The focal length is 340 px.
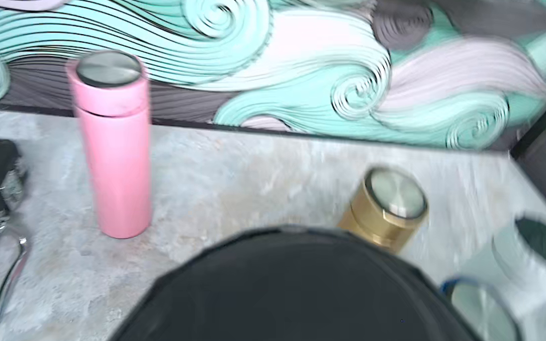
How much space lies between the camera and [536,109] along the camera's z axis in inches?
29.62

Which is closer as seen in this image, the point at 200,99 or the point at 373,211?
the point at 373,211

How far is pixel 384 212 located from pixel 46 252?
1.294 feet

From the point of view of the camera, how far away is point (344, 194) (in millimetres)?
594

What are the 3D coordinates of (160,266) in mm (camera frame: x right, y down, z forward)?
(-140, 112, 445)

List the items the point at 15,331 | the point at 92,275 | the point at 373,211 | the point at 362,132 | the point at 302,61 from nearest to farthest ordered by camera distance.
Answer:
1. the point at 373,211
2. the point at 15,331
3. the point at 92,275
4. the point at 302,61
5. the point at 362,132

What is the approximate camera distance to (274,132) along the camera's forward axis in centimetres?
68.5

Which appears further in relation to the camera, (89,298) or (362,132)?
(362,132)

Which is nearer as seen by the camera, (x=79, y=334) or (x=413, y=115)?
(x=79, y=334)

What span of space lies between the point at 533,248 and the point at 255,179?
0.39m

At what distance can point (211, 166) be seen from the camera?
1.867 ft

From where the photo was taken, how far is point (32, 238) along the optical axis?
434 mm

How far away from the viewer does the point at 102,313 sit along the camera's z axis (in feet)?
1.30

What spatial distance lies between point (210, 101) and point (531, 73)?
0.68 m

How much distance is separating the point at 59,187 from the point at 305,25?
43.4 centimetres

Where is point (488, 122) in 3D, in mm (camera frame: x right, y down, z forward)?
(514, -108, 765)

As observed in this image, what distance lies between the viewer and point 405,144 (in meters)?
0.76

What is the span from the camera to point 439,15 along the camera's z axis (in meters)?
0.57

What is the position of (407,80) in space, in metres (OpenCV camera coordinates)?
(0.276, -0.172, 0.658)

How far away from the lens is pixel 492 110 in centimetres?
74.3

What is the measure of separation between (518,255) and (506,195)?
0.50 metres

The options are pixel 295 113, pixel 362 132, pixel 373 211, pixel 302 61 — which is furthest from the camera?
pixel 362 132

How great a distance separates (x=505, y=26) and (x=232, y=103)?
21.04 inches
